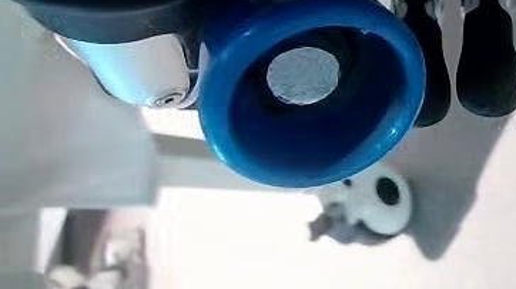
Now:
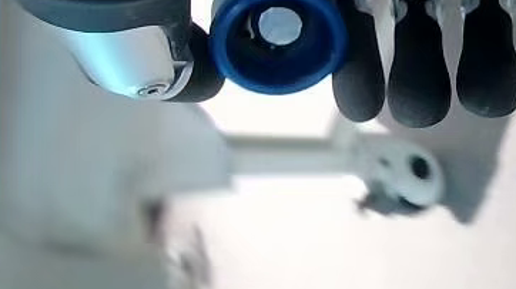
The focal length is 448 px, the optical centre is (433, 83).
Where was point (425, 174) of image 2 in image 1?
[393, 200]
